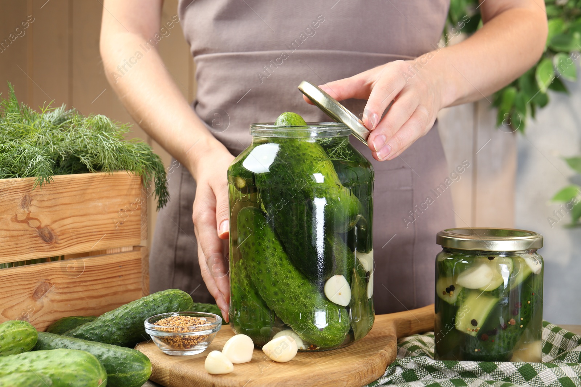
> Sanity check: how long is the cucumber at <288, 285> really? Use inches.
around 6.1 inches
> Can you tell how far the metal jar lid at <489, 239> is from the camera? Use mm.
around 760 millimetres
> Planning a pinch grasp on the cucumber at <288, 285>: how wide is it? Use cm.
around 4.3 centimetres
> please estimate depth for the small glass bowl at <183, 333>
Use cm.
around 76.8 centimetres
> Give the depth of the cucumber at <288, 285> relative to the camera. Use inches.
around 29.4 inches
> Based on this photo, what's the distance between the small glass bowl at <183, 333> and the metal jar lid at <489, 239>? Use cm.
around 30.6 centimetres
